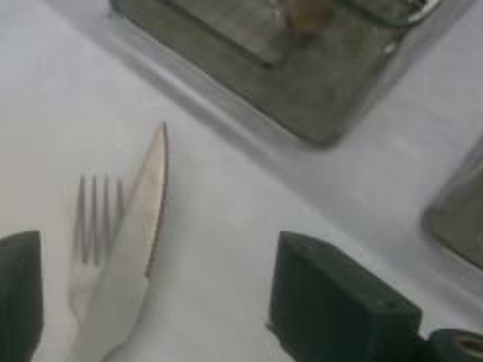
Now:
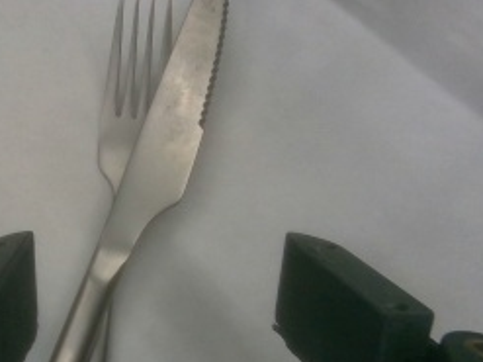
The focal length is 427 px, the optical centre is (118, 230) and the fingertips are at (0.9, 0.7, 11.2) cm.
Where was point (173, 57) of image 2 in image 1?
[123, 221]
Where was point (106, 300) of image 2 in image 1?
out of view
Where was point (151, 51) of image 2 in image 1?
[108, 216]
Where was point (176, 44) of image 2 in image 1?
[126, 211]
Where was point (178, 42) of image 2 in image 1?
[128, 209]
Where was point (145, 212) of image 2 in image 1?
[100, 350]
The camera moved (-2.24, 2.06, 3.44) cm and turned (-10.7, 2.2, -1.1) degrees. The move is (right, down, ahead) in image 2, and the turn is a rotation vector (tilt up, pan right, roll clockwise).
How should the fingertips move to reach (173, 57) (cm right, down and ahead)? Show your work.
Match in image 1: (123, 221)
Lens distortion: small
With the camera's turn undone = (123, 221) rotated by (10.7, -2.2, 1.1) degrees = (107, 140)
Parallax in y = 140 − 57 = 83 px
Pixels from centre = 140 − 230 = -90 px
Depth = (focal length × move down − pixels from centre × move ahead) / parallax = (427 × 2.06 − (-90) × 3.44) / 83 = (879.62 − (-309.6)) / 83 = 1189.22 / 83 = 14.3 cm
Right of the camera = (x − centre x) × depth / focal length = (173 − 118) × 14.3 / 427 = 1.8 cm
Down from the camera = (y − centre y) × depth / focal length = (57 − 230) × 14.3 / 427 = -5.8 cm
Offset = (right, down, depth) − fingertips = (1.8, -5.8, 14.3) − (0.9, 0.7, 11.2) = (0.9, -6.5, 3.1) cm
Between the fingers? no
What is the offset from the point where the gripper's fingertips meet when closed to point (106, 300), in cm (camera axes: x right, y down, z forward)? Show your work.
Match in image 1: out of view, so can't triangulate
Estimated depth ≈ 13.9 cm
Right of the camera = (x − centre x) × depth / focal length = (106 − 118) × 13.9 / 427 = -0.4 cm
Down from the camera = (y − centre y) × depth / focal length = (300 − 230) × 13.9 / 427 = 2.3 cm
Offset = (right, down, depth) − fingertips = (-0.4, 2.3, 13.9) − (0.9, 0.7, 11.2) = (-1.3, 1.6, 2.7) cm
Between the fingers? no
